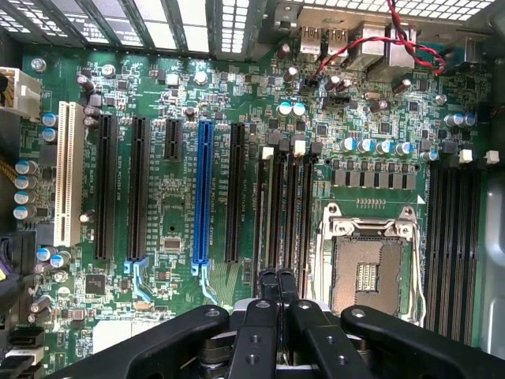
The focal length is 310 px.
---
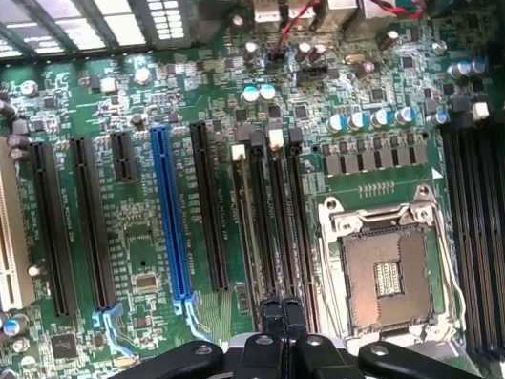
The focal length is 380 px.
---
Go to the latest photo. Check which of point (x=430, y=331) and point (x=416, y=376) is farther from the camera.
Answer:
Point (x=430, y=331).
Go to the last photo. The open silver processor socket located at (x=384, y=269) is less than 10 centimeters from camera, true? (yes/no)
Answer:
No.
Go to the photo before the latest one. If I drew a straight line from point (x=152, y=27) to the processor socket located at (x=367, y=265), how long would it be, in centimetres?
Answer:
20.3 centimeters.
